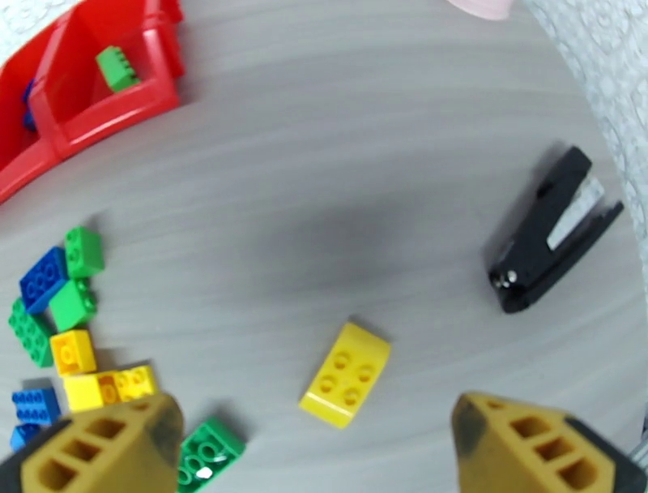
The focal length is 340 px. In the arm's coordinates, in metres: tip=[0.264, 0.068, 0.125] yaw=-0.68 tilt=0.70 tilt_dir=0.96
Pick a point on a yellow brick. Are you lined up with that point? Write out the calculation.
Yellow brick: pixel (347, 375)
Spot straight below the gripper: (337, 373)
Gap right in the image ≈ 0.006 m
Gap up in the image ≈ -0.001 m
Image right, in the arm's axes = (cos(yaw), sin(yaw)) = (cos(-0.68), sin(-0.68)) = (0.778, -0.629)
Image up, in the arm's axes = (-sin(yaw), cos(yaw)) = (0.629, 0.778)
Move = gap right × image right + gap up × image up = 0.006 × (0.778, -0.629) + (-0.001) × (0.629, 0.778) = (0.004, -0.005) m
Goal = tip + move = (0.264, 0.068) + (0.004, -0.005) = (0.268, 0.063) m
Length of the move = √(0.004² + (-0.005)²) = 0.006 m
Lined up (within 0.02 m)? 0.006 < 0.02, so yes
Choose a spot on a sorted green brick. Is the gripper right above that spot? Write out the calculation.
Sorted green brick: pixel (120, 75)
Spot straight below the gripper: (337, 373)
Gap right in the image ≈ -0.175 m
Gap up in the image ≈ 0.220 m
Image right, in the arm's axes = (cos(yaw), sin(yaw)) = (cos(-0.68), sin(-0.68)) = (0.778, -0.629)
Image up, in the arm's axes = (-sin(yaw), cos(yaw)) = (0.629, 0.778)
Move = gap right × image right + gap up × image up = -0.175 × (0.778, -0.629) + 0.220 × (0.629, 0.778) = (0.002, 0.281) m
Goal = tip + move = (0.264, 0.068) + (0.002, 0.281) = (0.266, 0.349) m
Length of the move = √(0.002² + 0.281²) = 0.281 m
Lined up (within 0.02 m)? 0.281 ≥ 0.02, so no
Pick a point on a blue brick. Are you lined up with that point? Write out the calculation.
Blue brick: pixel (45, 278)
Spot straight below the gripper: (337, 373)
Gap right in the image ≈ -0.233 m
Gap up in the image ≈ 0.052 m
Image right, in the arm's axes = (cos(yaw), sin(yaw)) = (cos(-0.68), sin(-0.68)) = (0.778, -0.629)
Image up, in the arm's axes = (-sin(yaw), cos(yaw)) = (0.629, 0.778)
Move = gap right × image right + gap up × image up = -0.233 × (0.778, -0.629) + 0.052 × (0.629, 0.778) = (-0.149, 0.187) m
Goal = tip + move = (0.264, 0.068) + (-0.149, 0.187) = (0.115, 0.255) m
Length of the move = √((-0.149)² + 0.187²) = 0.239 m
Lined up (within 0.02 m)? 0.239 ≥ 0.02, so no
